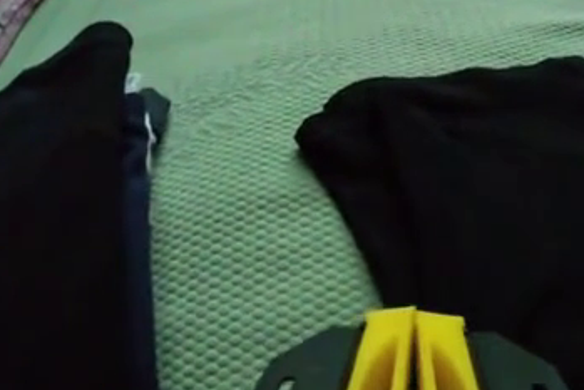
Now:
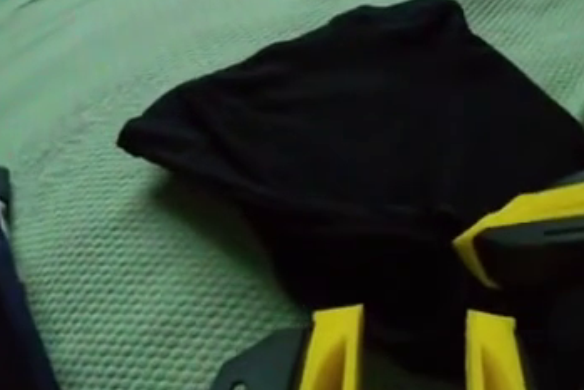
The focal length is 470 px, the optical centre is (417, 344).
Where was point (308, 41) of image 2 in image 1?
[513, 76]
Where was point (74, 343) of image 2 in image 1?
[184, 311]
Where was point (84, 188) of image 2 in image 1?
[242, 151]
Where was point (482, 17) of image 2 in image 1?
out of view
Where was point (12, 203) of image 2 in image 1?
[164, 139]
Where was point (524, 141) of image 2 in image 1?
out of view
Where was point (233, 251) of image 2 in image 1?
[376, 278]
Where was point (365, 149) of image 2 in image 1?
[543, 216]
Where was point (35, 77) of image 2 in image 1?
[224, 16]
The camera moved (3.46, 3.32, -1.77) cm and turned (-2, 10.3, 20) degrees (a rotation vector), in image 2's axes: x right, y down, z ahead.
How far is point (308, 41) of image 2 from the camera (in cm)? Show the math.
Match in image 1: (513, 76)
Lens distortion: too large to triangulate
Depth ~ 38.5 cm
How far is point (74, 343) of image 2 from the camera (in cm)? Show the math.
Match in image 1: (184, 311)
Lens distortion: too large to triangulate
Depth ~ 28.7 cm
